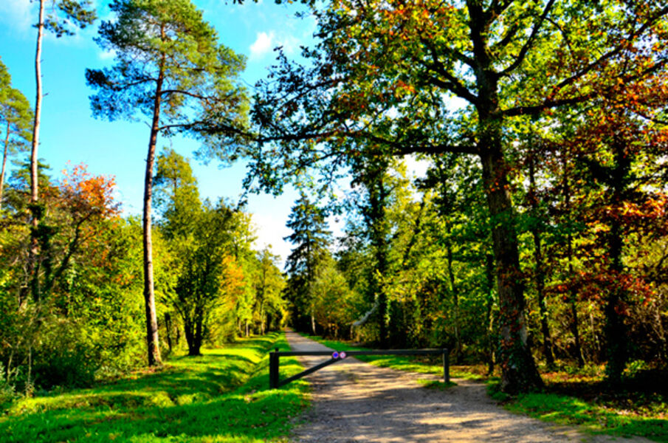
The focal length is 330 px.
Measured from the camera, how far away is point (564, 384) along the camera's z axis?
9617mm

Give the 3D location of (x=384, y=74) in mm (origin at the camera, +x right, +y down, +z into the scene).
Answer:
(1143, -3353, 7598)

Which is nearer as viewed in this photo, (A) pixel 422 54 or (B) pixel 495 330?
(A) pixel 422 54

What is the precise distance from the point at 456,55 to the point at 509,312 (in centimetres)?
752

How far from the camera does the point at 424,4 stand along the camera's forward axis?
7223mm

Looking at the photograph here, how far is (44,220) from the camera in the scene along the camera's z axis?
1231cm

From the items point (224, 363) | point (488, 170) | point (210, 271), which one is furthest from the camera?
point (210, 271)

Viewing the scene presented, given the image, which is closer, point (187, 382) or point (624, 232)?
point (624, 232)

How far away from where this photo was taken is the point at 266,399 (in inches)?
329

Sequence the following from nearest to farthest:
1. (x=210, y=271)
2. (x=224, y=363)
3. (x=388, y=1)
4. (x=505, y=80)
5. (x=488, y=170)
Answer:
(x=388, y=1) → (x=488, y=170) → (x=505, y=80) → (x=224, y=363) → (x=210, y=271)

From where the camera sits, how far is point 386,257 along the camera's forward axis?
2228 cm

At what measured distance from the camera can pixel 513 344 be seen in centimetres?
901

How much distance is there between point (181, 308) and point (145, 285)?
24.1 ft

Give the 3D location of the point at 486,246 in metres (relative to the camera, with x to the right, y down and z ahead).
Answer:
(5.37, 0.87, 11.72)

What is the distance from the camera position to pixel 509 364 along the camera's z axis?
29.5ft

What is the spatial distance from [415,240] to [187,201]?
18245mm

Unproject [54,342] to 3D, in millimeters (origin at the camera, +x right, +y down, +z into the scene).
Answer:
(-8816, 3803, 10516)

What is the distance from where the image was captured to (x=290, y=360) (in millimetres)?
19219

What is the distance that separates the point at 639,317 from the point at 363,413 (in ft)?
30.6

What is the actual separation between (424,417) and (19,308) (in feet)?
37.6

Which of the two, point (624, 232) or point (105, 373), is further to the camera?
point (105, 373)

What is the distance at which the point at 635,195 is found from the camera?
7.02 m

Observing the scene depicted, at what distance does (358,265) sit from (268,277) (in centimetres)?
3004
